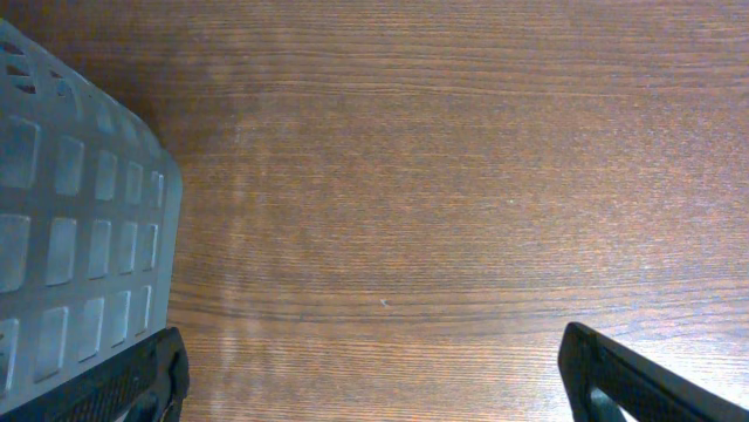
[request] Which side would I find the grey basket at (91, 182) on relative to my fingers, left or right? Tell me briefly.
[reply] Left, no doubt.
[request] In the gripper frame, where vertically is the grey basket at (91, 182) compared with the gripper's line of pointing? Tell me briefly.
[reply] I'd say 1.0 centimetres up.
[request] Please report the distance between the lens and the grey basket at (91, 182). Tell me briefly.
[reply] Close to 17.0 centimetres.
